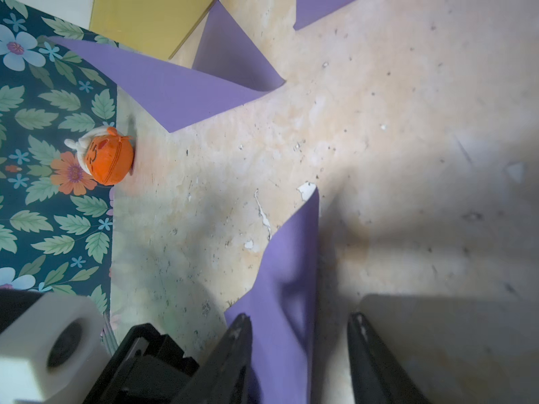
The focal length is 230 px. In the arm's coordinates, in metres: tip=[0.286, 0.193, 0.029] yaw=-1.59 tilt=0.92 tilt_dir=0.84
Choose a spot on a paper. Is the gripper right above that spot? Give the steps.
Paper: pixel (277, 303)
Going straight down, the gripper lands at: (319, 314)
Error right in the image ≈ -0.022 m
Error up in the image ≈ 0.002 m
Image right, in the arm's axes = (cos(yaw), sin(yaw)) = (cos(-1.59), sin(-1.59)) = (-0.019, -1.000)
Image up, in the arm's axes = (-sin(yaw), cos(yaw)) = (1.000, -0.019)
Move = error right · image right + error up · image up = -0.022 · (-0.019, -1.000) + 0.002 · (1.000, -0.019) = (0.002, 0.022) m
New position = tip + move = (0.286, 0.193) + (0.002, 0.022) = (0.288, 0.215) m
Distance to move = √(0.002² + 0.022²) = 0.022 m
Lined up (within 0.02 m)? 0.022 ≥ 0.02, so no
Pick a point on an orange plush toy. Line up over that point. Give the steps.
Orange plush toy: pixel (104, 149)
Going straight down, the gripper lands at: (319, 314)
Error right in the image ≈ -0.418 m
Error up in the image ≈ 0.147 m
Image right, in the arm's axes = (cos(yaw), sin(yaw)) = (cos(-1.59), sin(-1.59)) = (-0.019, -1.000)
Image up, in the arm's axes = (-sin(yaw), cos(yaw)) = (1.000, -0.019)
Move = error right · image right + error up · image up = -0.418 · (-0.019, -1.000) + 0.147 · (1.000, -0.019) = (0.155, 0.415) m
New position = tip + move = (0.286, 0.193) + (0.155, 0.415) = (0.441, 0.608) m
Distance to move = √(0.155² + 0.415²) = 0.443 m
Lined up before the move (within 0.02 m)? 0.443 ≥ 0.02, so no
